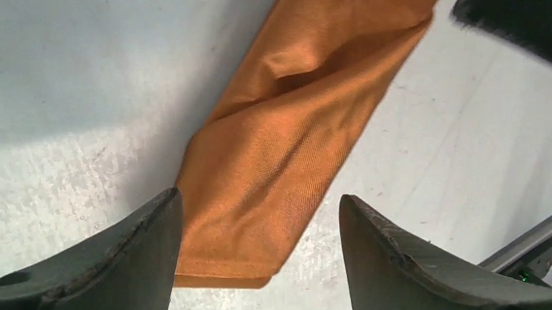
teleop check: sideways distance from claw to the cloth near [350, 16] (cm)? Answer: 4.1 cm to the right to line up with the cloth near [350, 16].
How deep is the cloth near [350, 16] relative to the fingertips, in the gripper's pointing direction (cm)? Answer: About 8.4 cm, forward only.
